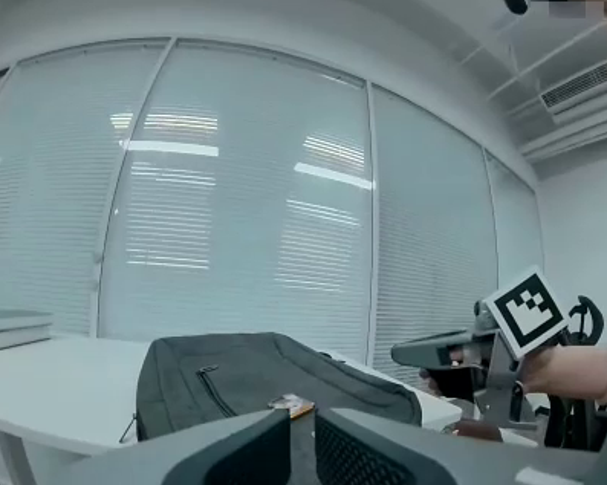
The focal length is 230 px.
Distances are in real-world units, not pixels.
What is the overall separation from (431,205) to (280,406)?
1.334 m

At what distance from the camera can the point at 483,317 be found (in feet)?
0.693

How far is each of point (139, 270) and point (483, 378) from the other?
0.961 meters

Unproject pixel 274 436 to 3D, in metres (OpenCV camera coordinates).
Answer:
(-0.012, 0.080, 0.074)

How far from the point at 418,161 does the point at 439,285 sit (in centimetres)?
72.7

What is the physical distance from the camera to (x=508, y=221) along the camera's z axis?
5.131 ft

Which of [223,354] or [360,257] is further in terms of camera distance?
[360,257]

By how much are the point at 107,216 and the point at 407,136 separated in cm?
155.7

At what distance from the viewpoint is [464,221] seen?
1331mm

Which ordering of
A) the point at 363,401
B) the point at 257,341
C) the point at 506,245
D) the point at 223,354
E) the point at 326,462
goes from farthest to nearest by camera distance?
1. the point at 506,245
2. the point at 257,341
3. the point at 223,354
4. the point at 363,401
5. the point at 326,462

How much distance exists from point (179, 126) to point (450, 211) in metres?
1.485

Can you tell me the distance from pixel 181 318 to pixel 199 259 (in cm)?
22.7

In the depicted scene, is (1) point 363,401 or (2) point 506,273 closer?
(1) point 363,401

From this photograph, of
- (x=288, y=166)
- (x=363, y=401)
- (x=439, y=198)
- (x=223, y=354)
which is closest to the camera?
(x=363, y=401)

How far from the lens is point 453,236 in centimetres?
126.3

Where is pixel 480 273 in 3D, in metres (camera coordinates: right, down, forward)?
(1.159, 0.147, 1.294)

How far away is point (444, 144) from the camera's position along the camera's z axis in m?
1.446

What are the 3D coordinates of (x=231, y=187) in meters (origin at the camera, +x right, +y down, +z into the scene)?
(-0.282, -0.225, 0.913)

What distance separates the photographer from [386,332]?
38.26 inches

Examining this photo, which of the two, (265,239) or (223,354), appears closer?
(223,354)

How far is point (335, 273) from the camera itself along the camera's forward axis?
0.960m

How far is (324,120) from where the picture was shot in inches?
45.22

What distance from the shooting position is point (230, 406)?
0.245 meters
